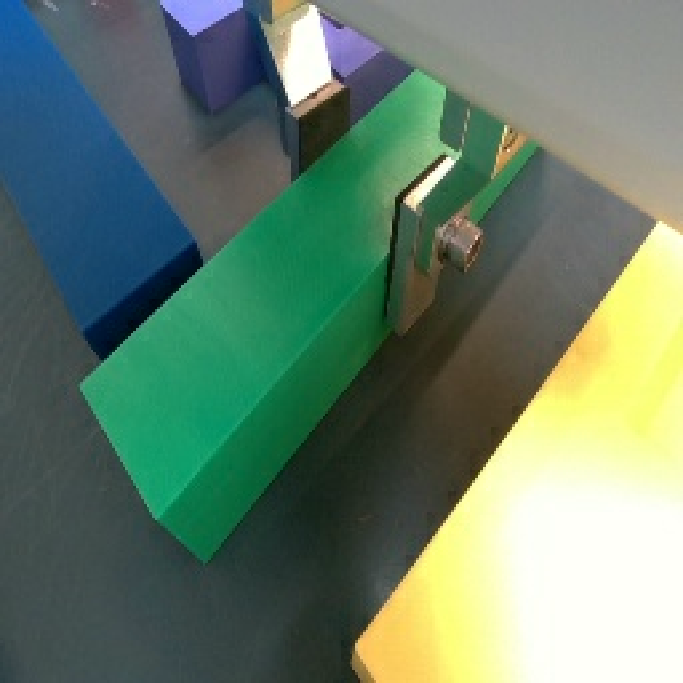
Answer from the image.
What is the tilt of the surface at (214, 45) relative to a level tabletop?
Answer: Roughly 90°.
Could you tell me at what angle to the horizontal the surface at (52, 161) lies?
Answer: Roughly 0°.
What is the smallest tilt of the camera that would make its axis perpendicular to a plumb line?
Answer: Roughly 57°.
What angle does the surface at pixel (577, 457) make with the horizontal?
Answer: Roughly 1°.
